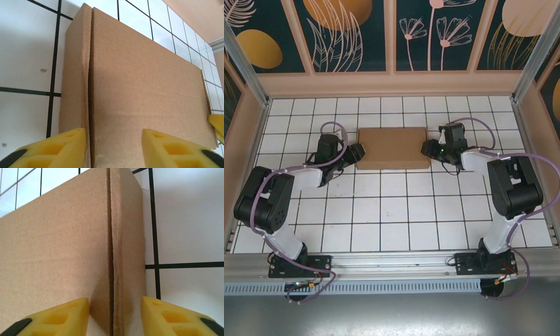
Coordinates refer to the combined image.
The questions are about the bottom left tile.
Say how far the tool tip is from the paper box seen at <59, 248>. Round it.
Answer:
7 centimetres
